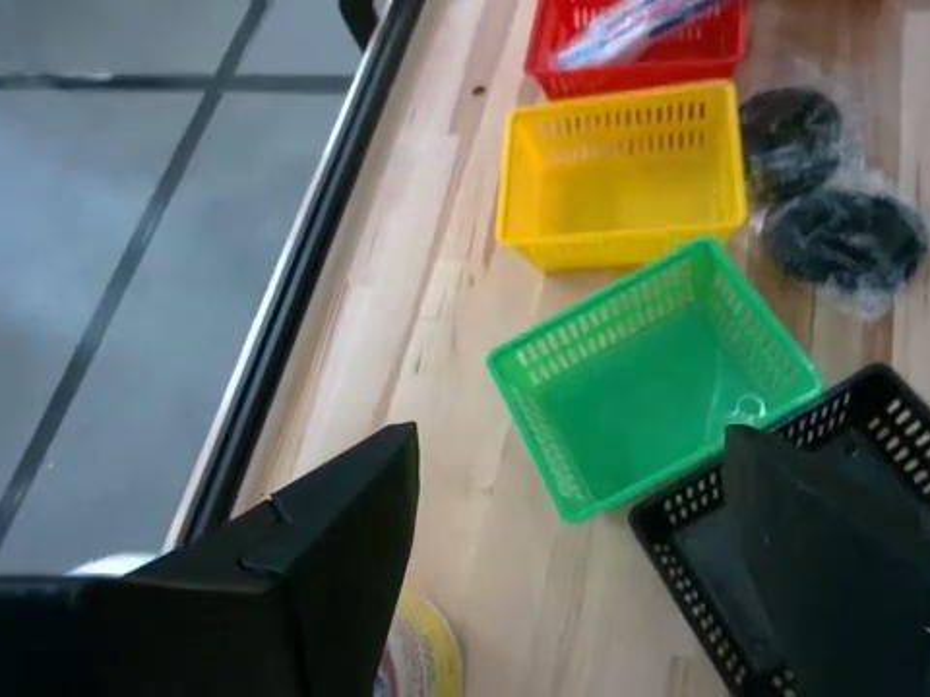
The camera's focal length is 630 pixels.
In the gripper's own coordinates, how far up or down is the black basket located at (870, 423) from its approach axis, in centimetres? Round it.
down 10 centimetres
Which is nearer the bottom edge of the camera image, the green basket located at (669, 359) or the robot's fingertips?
the robot's fingertips
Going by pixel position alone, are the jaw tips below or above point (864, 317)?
below
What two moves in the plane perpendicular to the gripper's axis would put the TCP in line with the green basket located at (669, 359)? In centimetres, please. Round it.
right 9 centimetres / down 8 centimetres
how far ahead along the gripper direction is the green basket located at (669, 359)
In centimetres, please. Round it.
28 centimetres
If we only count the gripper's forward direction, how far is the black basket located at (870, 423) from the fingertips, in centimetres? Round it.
21 centimetres
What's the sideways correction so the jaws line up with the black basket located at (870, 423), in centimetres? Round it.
right 18 centimetres
